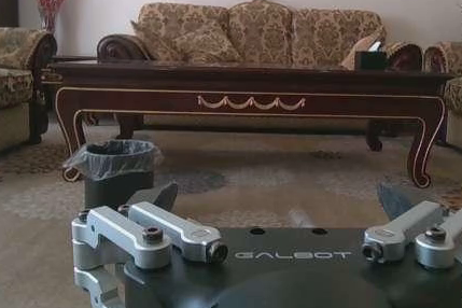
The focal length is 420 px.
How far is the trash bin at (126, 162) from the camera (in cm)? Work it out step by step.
Physical span ~ 24.0 cm
Opposite edges: (84, 184), (156, 147)
Apparent span = sqrt((156 - 84)**2 + (184 - 147)**2) = 81 px
Distance from the camera = focal length * physical span / apparent span = 420 * 24.0 / 81 = 124.4 cm
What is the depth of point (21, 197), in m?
1.601
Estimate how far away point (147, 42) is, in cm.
304.1
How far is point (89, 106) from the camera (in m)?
1.776
